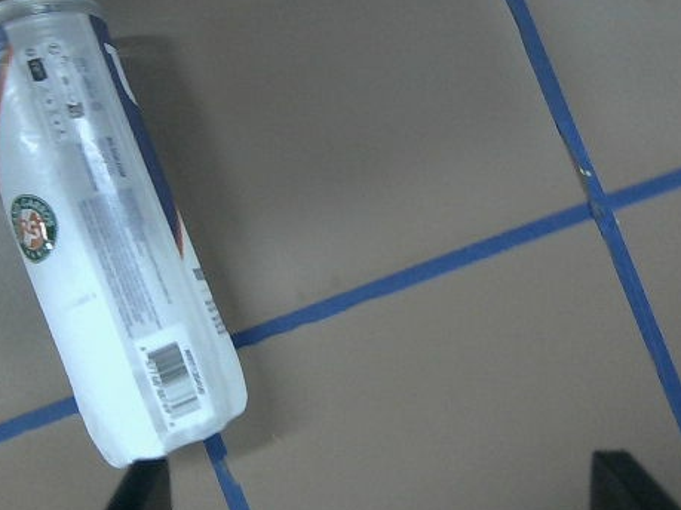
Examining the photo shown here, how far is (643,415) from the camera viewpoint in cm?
37.4

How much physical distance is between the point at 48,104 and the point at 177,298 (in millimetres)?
103

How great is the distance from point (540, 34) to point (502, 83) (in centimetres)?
3.5

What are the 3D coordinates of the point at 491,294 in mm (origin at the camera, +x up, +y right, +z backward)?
(-21, 81, -372)

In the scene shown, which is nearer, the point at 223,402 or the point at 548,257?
the point at 223,402

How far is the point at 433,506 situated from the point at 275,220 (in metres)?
0.173

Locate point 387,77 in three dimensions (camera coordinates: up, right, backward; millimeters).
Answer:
(96, 26, -370)

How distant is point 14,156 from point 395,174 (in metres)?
0.187

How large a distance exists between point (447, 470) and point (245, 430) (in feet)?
0.356

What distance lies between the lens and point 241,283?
1.207 feet

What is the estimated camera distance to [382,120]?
0.370 metres

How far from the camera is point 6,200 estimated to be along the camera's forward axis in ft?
0.965

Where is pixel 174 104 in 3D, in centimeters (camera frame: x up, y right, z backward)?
(8.1, -9.0, -36.7)

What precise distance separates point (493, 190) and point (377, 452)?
15.3 centimetres

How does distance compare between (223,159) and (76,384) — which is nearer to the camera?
(76,384)

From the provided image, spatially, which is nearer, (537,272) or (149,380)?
(149,380)

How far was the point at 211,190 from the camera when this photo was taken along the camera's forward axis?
36.8 cm

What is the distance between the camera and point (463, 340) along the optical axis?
371mm

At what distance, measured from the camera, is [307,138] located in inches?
14.53

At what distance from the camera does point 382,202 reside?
0.370 meters

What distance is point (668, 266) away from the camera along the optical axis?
0.375 meters
